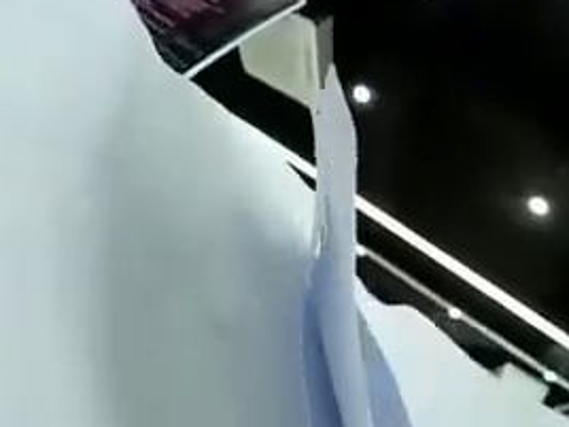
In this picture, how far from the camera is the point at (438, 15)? 247 centimetres
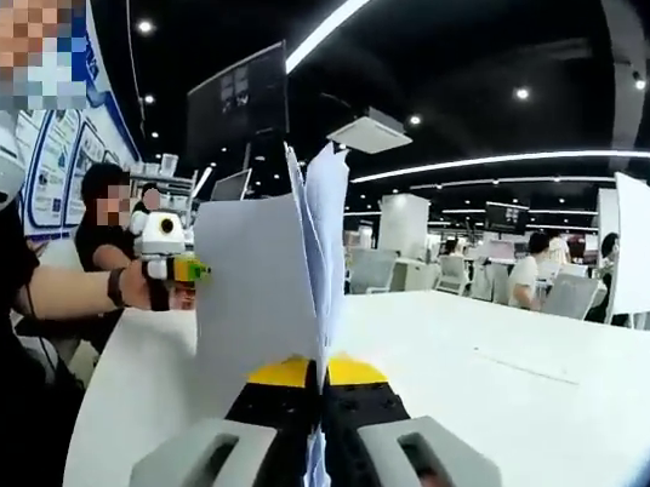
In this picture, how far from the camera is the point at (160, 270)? 27 centimetres
